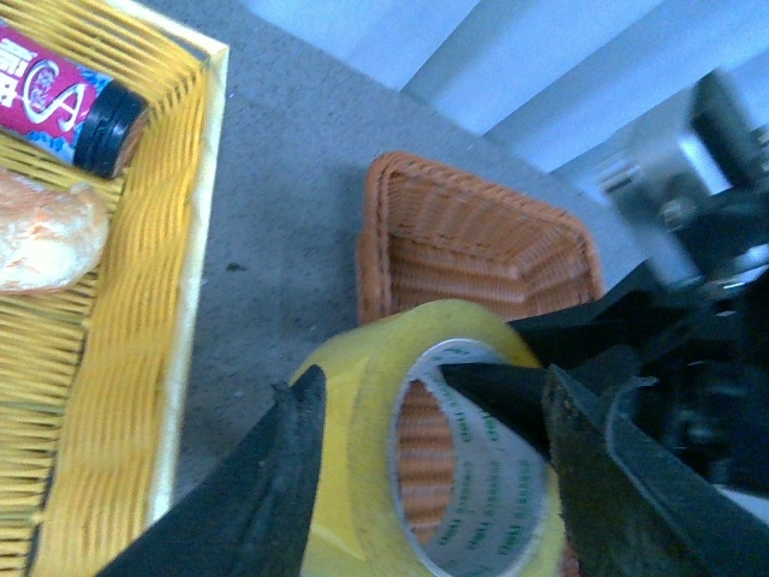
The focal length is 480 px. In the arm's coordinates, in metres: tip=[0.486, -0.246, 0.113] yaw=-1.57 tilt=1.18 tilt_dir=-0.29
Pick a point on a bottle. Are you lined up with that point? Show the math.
Bottle: pixel (60, 90)
Going straight down, the gripper lands at: (338, 424)
Error right in the image ≈ -0.107 m
Error up in the image ≈ 0.155 m
Image right, in the arm's axes = (cos(yaw), sin(yaw)) = (cos(-1.57), sin(-1.57)) = (0.001, -1.000)
Image up, in the arm's axes = (-sin(yaw), cos(yaw)) = (1.000, 0.001)
Move = error right * image right + error up * image up = -0.107 * (0.001, -1.000) + 0.155 * (1.000, 0.001) = (0.155, 0.107) m
New position = tip + move = (0.486, -0.246) + (0.155, 0.107) = (0.641, -0.139) m
Length of the move = sqrt(0.155^2 + 0.107^2) = 0.188 m
Lined up (within 0.02 m)? 0.188 >= 0.02, so no
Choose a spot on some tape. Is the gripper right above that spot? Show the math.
Tape: pixel (362, 446)
Going straight down, the gripper lands at: (338, 424)
Error right in the image ≈ 0.008 m
Error up in the image ≈ -0.004 m
Image right, in the arm's axes = (cos(yaw), sin(yaw)) = (cos(-1.57), sin(-1.57)) = (0.001, -1.000)
Image up, in the arm's axes = (-sin(yaw), cos(yaw)) = (1.000, 0.001)
Move = error right * image right + error up * image up = 0.008 * (0.001, -1.000) + (-0.004) * (1.000, 0.001) = (-0.004, -0.008) m
New position = tip + move = (0.486, -0.246) + (-0.004, -0.008) = (0.482, -0.254) m
Length of the move = sqrt((-0.004)^2 + (-0.008)^2) = 0.009 m
Lined up (within 0.02 m)? 0.009 < 0.02, so yes
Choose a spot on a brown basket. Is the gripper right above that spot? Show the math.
Brown basket: pixel (481, 241)
Going straight down, the gripper lands at: (338, 424)
Error right in the image ≈ 0.194 m
Error up in the image ≈ 0.225 m
Image right, in the arm's axes = (cos(yaw), sin(yaw)) = (cos(-1.57), sin(-1.57)) = (0.001, -1.000)
Image up, in the arm's axes = (-sin(yaw), cos(yaw)) = (1.000, 0.001)
Move = error right * image right + error up * image up = 0.194 * (0.001, -1.000) + 0.225 * (1.000, 0.001) = (0.225, -0.194) m
New position = tip + move = (0.486, -0.246) + (0.225, -0.194) = (0.711, -0.440) m
Length of the move = sqrt(0.225^2 + (-0.194)^2) = 0.297 m
Lined up (within 0.02 m)? 0.297 >= 0.02, so no
